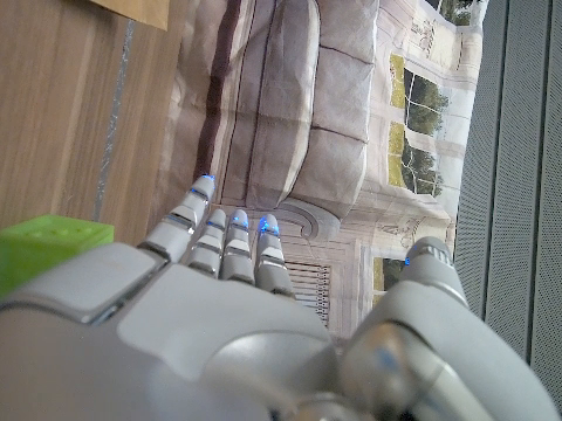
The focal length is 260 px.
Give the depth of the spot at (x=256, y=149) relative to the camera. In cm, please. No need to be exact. Approximately 55 centimetres
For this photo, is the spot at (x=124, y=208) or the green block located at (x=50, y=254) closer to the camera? The green block located at (x=50, y=254)
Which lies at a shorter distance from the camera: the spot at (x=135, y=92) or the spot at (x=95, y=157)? The spot at (x=95, y=157)
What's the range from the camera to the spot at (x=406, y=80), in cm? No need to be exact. Approximately 72 centimetres
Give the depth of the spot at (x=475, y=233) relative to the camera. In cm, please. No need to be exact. Approximately 136 centimetres
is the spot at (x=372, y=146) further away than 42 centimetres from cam Yes
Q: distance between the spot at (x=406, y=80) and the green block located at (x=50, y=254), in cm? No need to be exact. Approximately 81 centimetres
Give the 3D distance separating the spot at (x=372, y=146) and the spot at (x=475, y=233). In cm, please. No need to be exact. Approximately 109 centimetres
